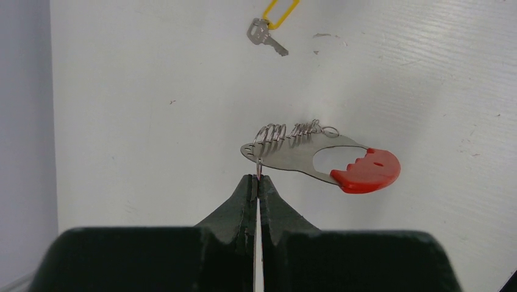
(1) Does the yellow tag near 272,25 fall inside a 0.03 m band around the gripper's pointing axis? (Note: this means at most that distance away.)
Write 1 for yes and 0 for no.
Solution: 1
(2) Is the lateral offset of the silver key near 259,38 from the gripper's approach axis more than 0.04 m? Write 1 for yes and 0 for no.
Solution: 0
